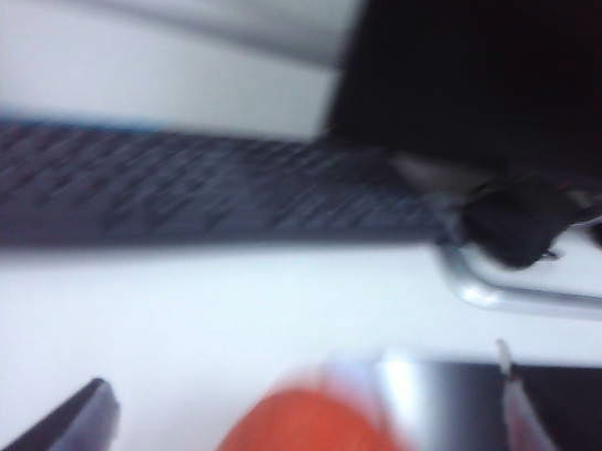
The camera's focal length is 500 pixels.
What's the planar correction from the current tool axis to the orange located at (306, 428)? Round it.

1 centimeter left, 7 centimeters down

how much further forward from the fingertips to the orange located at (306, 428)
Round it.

Approximately 4 centimeters

